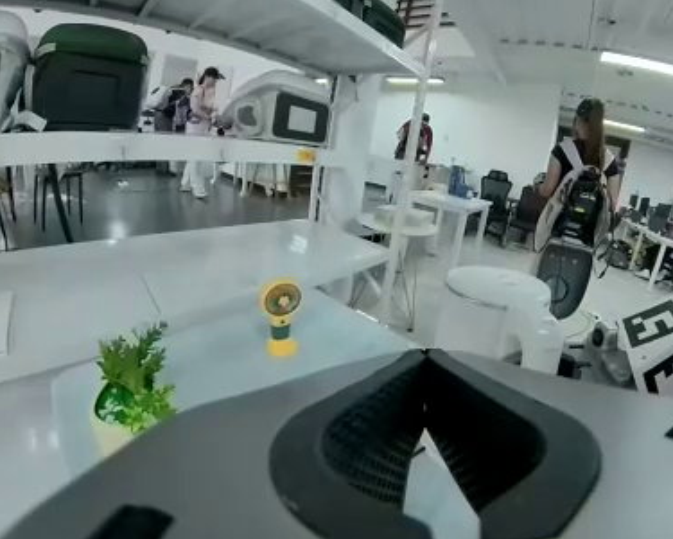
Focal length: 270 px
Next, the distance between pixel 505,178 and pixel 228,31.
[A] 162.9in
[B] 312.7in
[A] 162.9in

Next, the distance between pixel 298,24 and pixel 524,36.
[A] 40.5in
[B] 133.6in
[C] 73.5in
[B] 133.6in

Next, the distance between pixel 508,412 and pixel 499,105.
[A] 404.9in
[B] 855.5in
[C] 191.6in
[C] 191.6in

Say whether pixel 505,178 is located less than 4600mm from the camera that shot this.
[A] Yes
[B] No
[A] Yes

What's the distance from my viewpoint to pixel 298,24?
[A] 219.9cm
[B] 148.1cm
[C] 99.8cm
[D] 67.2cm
[D] 67.2cm

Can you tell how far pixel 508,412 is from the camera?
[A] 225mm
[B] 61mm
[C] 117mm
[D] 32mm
[B] 61mm

